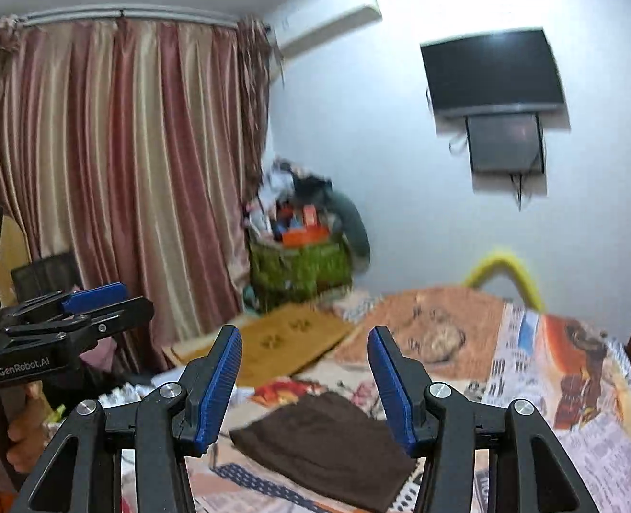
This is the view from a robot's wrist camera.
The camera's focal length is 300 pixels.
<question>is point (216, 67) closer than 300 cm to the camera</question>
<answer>yes</answer>
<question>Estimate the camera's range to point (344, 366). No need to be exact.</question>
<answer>Maybe 73 cm.</answer>
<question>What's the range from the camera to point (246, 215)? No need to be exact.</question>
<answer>It's about 211 cm away.</answer>
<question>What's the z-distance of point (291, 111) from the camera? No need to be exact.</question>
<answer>About 214 cm from the camera.</answer>
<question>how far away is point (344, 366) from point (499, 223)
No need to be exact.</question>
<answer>roughly 117 cm</answer>
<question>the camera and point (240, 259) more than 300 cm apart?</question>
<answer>no</answer>
